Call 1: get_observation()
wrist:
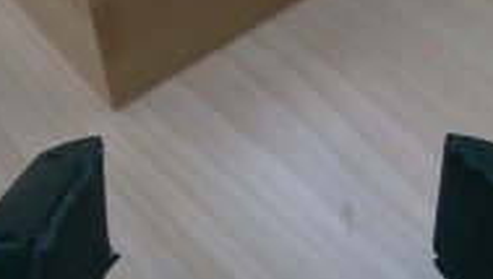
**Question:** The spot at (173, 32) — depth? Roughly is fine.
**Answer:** Around 18 cm

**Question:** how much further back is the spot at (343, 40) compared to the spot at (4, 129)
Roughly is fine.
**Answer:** Around 3 cm

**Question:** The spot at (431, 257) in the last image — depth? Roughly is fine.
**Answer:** Around 16 cm

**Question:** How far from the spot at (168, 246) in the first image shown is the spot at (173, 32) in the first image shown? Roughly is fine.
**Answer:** Around 7 cm

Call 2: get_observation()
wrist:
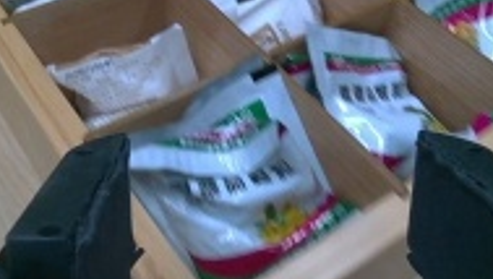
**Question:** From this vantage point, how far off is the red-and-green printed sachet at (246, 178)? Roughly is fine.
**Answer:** Around 19 cm

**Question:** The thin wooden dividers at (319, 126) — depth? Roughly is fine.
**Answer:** Around 19 cm

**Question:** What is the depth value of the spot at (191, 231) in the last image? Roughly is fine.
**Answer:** Around 18 cm

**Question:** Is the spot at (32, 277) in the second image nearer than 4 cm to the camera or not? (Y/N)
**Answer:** N

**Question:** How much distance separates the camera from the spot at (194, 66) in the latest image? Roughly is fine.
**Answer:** Around 25 cm

